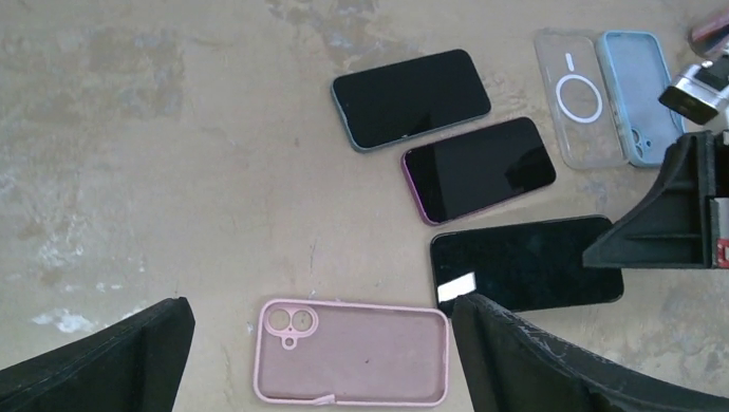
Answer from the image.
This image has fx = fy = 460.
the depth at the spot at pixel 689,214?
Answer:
That's 337 millimetres.
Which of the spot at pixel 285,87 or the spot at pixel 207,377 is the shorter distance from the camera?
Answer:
The spot at pixel 207,377 is in front.
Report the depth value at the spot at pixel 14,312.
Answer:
Estimated at 297 millimetres.
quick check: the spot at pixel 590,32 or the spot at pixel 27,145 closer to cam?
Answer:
It looks like the spot at pixel 27,145 is nearer.
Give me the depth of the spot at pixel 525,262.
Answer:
Close to 402 millimetres.
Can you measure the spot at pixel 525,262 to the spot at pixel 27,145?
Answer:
Roughly 410 millimetres in a straight line.
